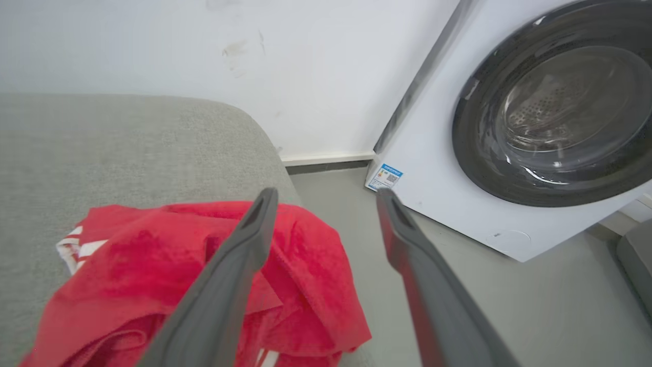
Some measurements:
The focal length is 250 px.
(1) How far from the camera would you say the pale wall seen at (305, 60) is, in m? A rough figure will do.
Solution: approximately 0.53 m
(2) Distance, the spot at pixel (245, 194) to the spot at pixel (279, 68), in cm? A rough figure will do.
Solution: approximately 36 cm
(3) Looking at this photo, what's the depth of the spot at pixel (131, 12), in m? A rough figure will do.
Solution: approximately 0.36 m
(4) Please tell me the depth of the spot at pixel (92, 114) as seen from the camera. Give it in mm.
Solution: approximately 261 mm
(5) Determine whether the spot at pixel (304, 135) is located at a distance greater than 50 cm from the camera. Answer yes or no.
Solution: yes
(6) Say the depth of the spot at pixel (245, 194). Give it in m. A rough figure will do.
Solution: approximately 0.26 m
